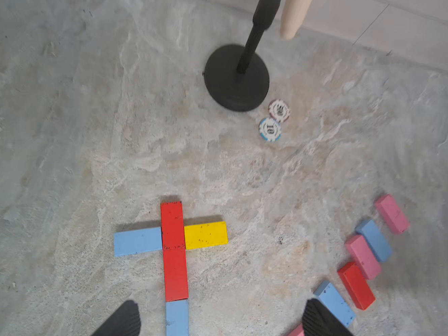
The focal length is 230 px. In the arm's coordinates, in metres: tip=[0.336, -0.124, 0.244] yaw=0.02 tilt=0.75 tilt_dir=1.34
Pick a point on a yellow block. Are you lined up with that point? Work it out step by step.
Yellow block: at (208, 234)
Where the gripper would land if lowered straight down: (185, 262)
Gap right in the picture ≈ 0.029 m
Gap up in the picture ≈ 0.032 m
Picture right, in the arm's axes = (cos(yaw), sin(yaw)) = (cos(0.02), sin(0.02)) = (1.000, 0.020)
Picture up, in the arm's axes = (-sin(yaw), cos(yaw)) = (-0.020, 1.000)
Move = gap right * picture right + gap up * picture up = 0.029 * (1.000, 0.020) + 0.032 * (-0.020, 1.000) = (0.028, 0.033) m
Target = tip + move = (0.336, -0.124) + (0.028, 0.033) = (0.364, -0.091) m
Length of the move = sqrt(0.028^2 + 0.033^2) = 0.043 m
Lined up (within 0.02 m)? 0.043 >= 0.02, so no
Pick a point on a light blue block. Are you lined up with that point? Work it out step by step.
Light blue block: at (368, 229)
Where the gripper would land if lowered straight down: (185, 262)
Gap right in the picture ≈ 0.290 m
Gap up in the picture ≈ 0.040 m
Picture right, in the arm's axes = (cos(yaw), sin(yaw)) = (cos(0.02), sin(0.02)) = (1.000, 0.020)
Picture up, in the arm's axes = (-sin(yaw), cos(yaw)) = (-0.020, 1.000)
Move = gap right * picture right + gap up * picture up = 0.290 * (1.000, 0.020) + 0.040 * (-0.020, 1.000) = (0.289, 0.046) m
Target = tip + move = (0.336, -0.124) + (0.289, 0.046) = (0.625, -0.078) m
Length of the move = sqrt(0.289^2 + 0.046^2) = 0.293 m
Lined up (within 0.02 m)? 0.293 >= 0.02, so no
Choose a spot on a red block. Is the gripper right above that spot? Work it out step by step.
Red block: at (352, 278)
Where the gripper would land if lowered straight down: (185, 262)
Gap right in the picture ≈ 0.251 m
Gap up in the picture ≈ -0.028 m
Picture right, in the arm's axes = (cos(yaw), sin(yaw)) = (cos(0.02), sin(0.02)) = (1.000, 0.020)
Picture up, in the arm's axes = (-sin(yaw), cos(yaw)) = (-0.020, 1.000)
Move = gap right * picture right + gap up * picture up = 0.251 * (1.000, 0.020) + (-0.028) * (-0.020, 1.000) = (0.252, -0.023) m
Target = tip + move = (0.336, -0.124) + (0.252, -0.023) = (0.588, -0.147) m
Length of the move = sqrt(0.252^2 + (-0.023)^2) = 0.253 m
Lined up (within 0.02 m)? 0.253 >= 0.02, so no
